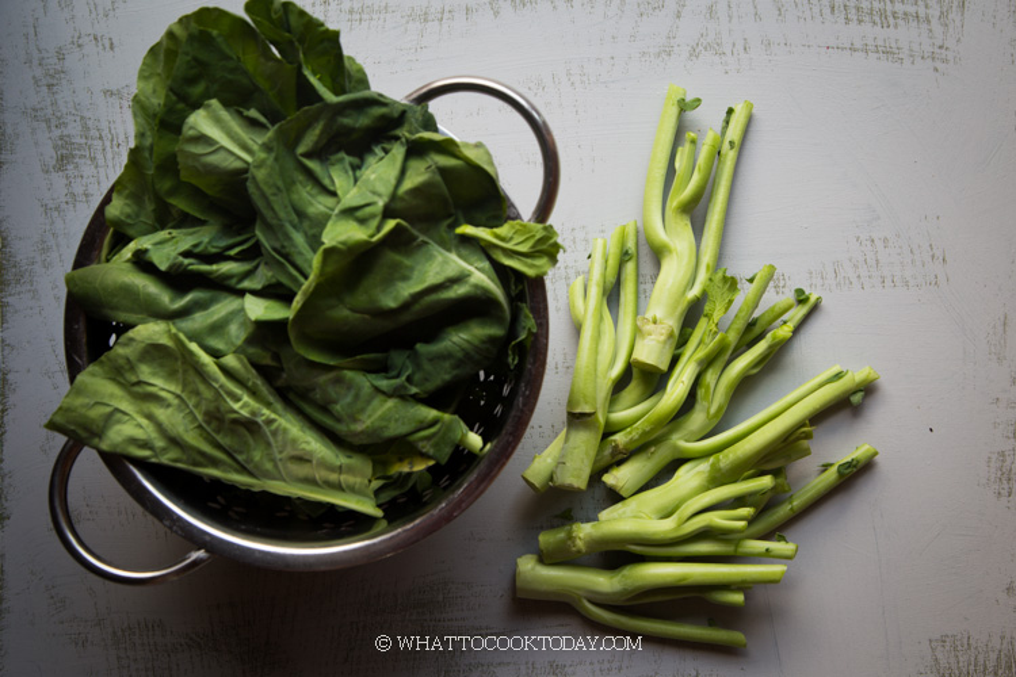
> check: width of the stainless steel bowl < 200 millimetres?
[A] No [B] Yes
[A]
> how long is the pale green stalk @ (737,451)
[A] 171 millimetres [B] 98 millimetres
[A]
